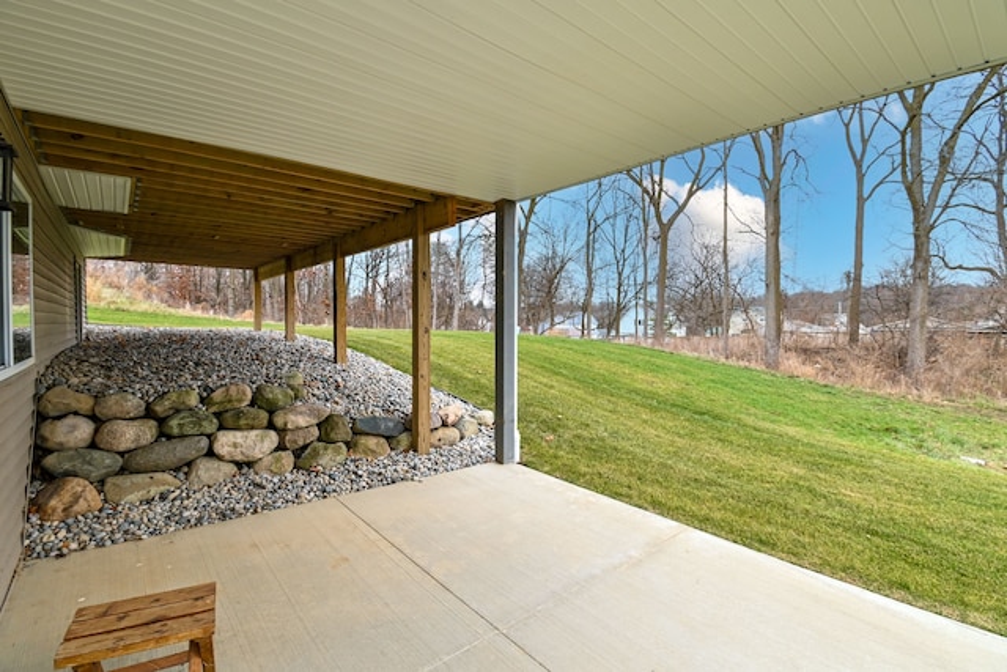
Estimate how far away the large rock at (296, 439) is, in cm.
410.9
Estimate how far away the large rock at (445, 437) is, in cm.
484.4
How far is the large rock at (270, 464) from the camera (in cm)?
393.9
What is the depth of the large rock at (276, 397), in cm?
416.4
